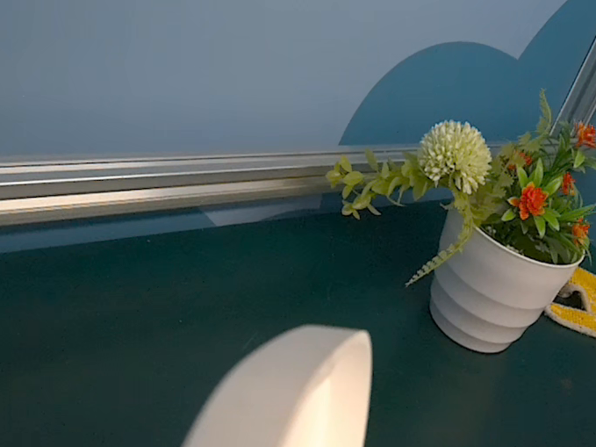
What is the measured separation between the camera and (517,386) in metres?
0.50

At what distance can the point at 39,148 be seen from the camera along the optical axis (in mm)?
488

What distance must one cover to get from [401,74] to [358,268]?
0.19m

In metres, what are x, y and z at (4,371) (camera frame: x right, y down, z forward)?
(-0.172, 0.087, 0.416)

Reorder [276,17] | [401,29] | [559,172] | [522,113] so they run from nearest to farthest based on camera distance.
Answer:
1. [559,172]
2. [276,17]
3. [401,29]
4. [522,113]

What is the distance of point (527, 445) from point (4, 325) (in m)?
0.39

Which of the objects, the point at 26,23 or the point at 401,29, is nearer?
the point at 26,23

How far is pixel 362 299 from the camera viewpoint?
551 mm

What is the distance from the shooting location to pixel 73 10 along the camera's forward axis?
17.76 inches

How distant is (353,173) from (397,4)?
7.04 inches

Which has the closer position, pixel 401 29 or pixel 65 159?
pixel 65 159

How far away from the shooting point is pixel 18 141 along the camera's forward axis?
47.9 centimetres

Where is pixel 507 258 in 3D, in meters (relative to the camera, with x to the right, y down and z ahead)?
(0.171, 0.028, 0.456)

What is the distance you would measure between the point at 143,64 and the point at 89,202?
0.11m

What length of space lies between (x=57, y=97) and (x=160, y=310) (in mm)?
154

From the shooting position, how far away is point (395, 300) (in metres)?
0.56

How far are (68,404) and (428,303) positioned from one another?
312 millimetres

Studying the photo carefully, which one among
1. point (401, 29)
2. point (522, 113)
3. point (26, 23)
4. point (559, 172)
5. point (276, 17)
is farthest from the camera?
point (522, 113)

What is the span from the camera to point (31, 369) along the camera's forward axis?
0.42 metres

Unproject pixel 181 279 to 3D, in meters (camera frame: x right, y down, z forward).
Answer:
(-0.087, 0.046, 0.518)

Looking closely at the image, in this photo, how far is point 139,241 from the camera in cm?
54.4

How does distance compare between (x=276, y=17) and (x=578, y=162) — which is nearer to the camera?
(x=578, y=162)

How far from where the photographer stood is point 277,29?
0.52 m
